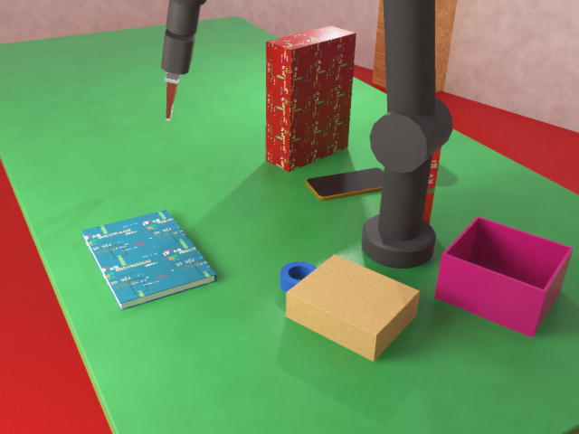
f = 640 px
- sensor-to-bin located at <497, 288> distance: 80cm
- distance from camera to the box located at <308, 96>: 112cm
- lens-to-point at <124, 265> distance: 89cm
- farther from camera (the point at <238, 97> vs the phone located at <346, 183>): the point at <238, 97>
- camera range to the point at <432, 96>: 82cm
